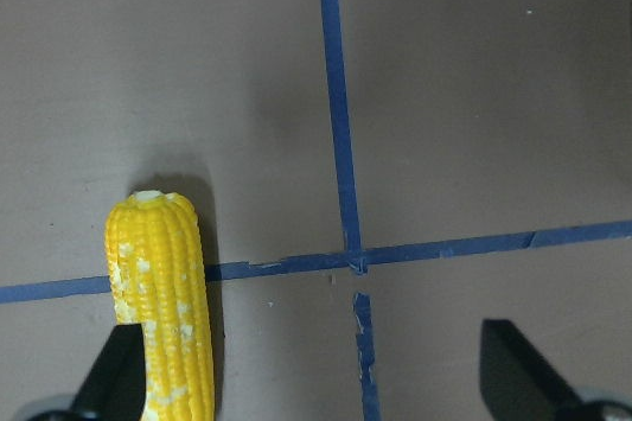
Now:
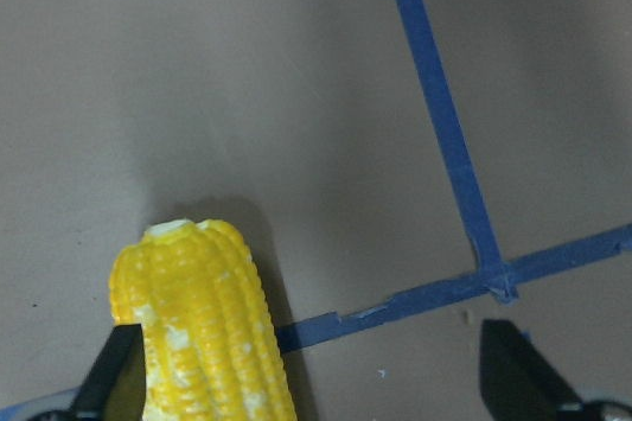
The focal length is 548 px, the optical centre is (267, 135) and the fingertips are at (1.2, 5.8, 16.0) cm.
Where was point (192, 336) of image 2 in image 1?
[152, 265]
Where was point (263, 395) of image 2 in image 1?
[188, 305]
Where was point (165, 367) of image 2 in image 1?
[133, 280]
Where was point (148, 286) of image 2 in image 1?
[130, 232]
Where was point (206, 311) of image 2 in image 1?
[163, 252]
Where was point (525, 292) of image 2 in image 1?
[372, 270]
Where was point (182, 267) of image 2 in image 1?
[152, 224]
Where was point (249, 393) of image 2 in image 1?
[181, 303]
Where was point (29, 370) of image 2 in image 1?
[43, 263]
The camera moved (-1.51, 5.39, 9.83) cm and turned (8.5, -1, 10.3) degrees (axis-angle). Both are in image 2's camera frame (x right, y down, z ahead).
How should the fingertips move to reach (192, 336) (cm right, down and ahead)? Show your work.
Match in image 1: (152, 265)
Lens distortion: small
Corrected for the turn = (152, 265) rotated by (-8.5, 1, -10.3) degrees = (190, 373)
Parallax in y = 373 - 336 = 37 px
Pixels from centre = 373 - 135 = 238 px
Depth = (focal length · move down - pixels from centre · move ahead) / parallax = (548 · 5.39 - 238 · 9.83) / 37 = (2953.72 - 2339.54) / 37 = 614.18 / 37 = 16.6 cm
Right of the camera = (x - centre x) · depth / focal length = (192 - 267) · 16.6 / 548 = -2.3 cm
Down from the camera = (y - centre y) · depth / focal length = (336 - 135) · 16.6 / 548 = 6.1 cm
From the fingertips = (right, down, depth) - fingertips = (-2.3, 6.1, 16.6) - (1.2, 5.8, 16.0) = (-3.5, 0.3, 0.6) cm
Is that point where the fingertips would close? maybe
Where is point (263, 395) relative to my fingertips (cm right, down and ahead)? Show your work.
Match in image 1: (188, 305)
Lens distortion: small
Corrected for the turn = (188, 305) rotated by (-8.5, 1, -10.3) degrees = (234, 410)
Parallax in x = 234 - 263 = -29 px
Pixels from centre = 234 - 267 = -33 px
Depth = (focal length · move right - pixels from centre · move ahead) / parallax = (548 · (-1.51) - (-33) · 9.83) / (-29) = (-827.48 - (-324.39)) / (-29) = -503.09 / (-29) = 17.3 cm
Right of the camera = (x - centre x) · depth / focal length = (263 - 267) · 17.3 / 548 = -0.1 cm
Down from the camera = (y - centre y) · depth / focal length = (395 - 135) · 17.3 / 548 = 8.2 cm
From the fingertips = (right, down, depth) - fingertips = (-0.1, 8.2, 17.3) - (1.2, 5.8, 16.0) = (-1.3, 2.4, 1.3) cm
Is that point where the fingertips would close? no
